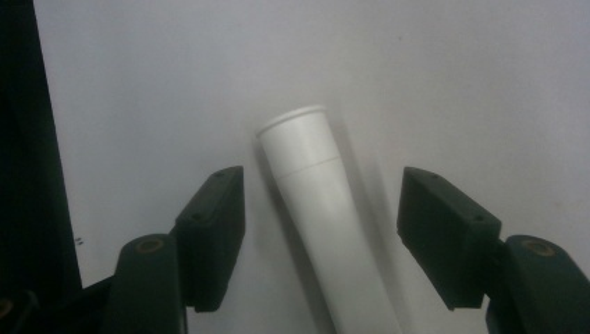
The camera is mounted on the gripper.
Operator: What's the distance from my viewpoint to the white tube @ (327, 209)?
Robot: 9.5 cm
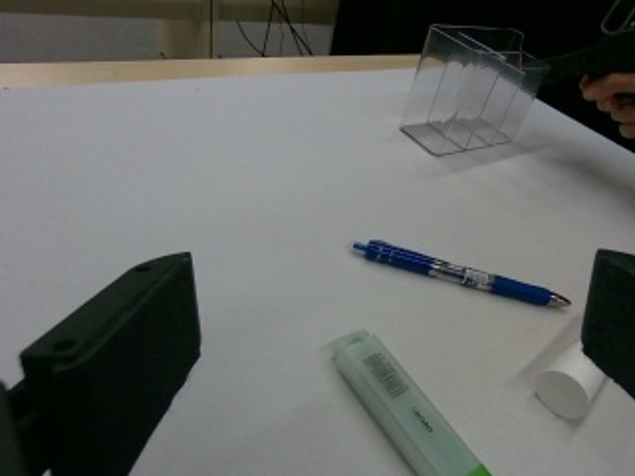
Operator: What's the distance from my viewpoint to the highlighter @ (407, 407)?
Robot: 18.8 cm
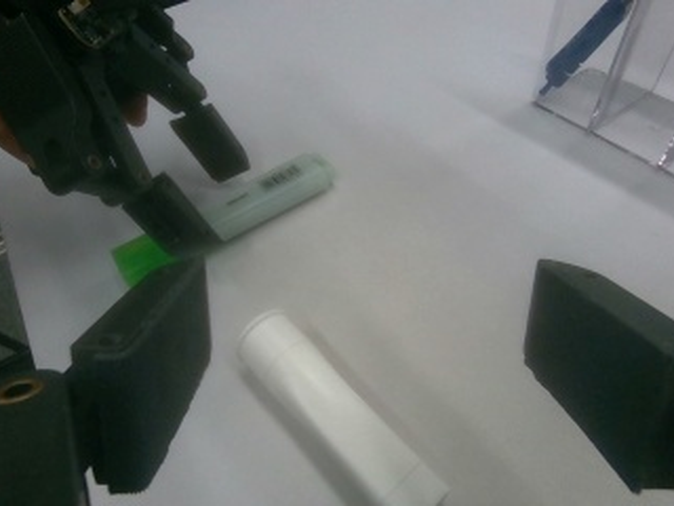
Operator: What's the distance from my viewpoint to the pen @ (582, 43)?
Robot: 23.8 cm
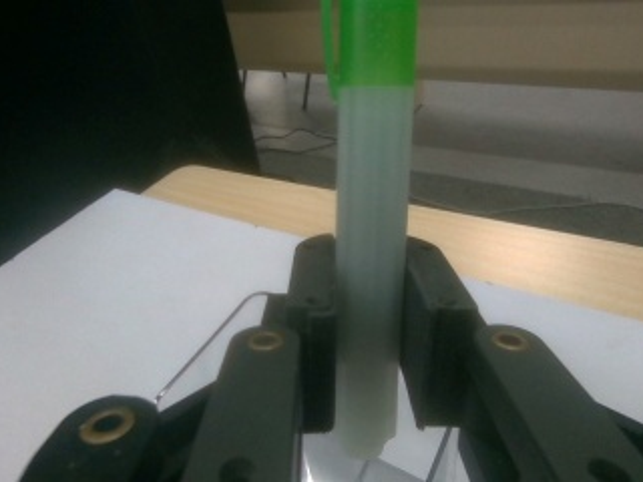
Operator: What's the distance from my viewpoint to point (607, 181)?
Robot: 148.7 cm
